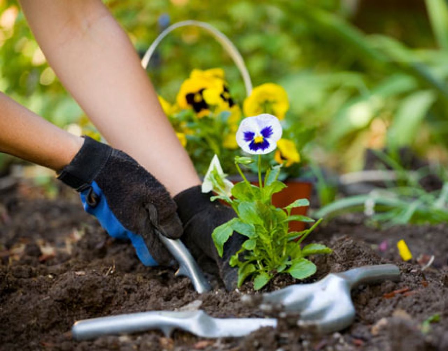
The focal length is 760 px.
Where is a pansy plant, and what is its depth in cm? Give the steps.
Location: (262, 212)
Opposite edges: (243, 120), (274, 275)
Apparent span = sqrt((274 - 243)^2 + (275 - 120)^2) = 158 px
Real span: about 20.3 cm
Depth = focal length * real span / apparent span = 760 * 20.3 / 158 = 97.6 cm
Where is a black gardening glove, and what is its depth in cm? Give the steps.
Location: (124, 199)
Opposite edges: (78, 152), (171, 259)
Apparent span = sqrt((171 - 78)^2 + (259 - 152)^2) = 142 px
Real span: about 19.4 cm
Depth = focal length * real span / apparent span = 760 * 19.4 / 142 = 103.8 cm
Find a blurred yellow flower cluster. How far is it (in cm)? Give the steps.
Location: (220, 104)
Opposite edges: (160, 100), (295, 144)
Apparent span = sqrt((295 - 160)^2 + (144 - 100)^2) = 142 px
Real span: about 23.7 cm
Depth = focal length * real span / apparent span = 760 * 23.7 / 142 = 126.8 cm
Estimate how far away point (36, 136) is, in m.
0.98
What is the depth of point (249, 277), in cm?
101.9
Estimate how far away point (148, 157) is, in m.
1.11
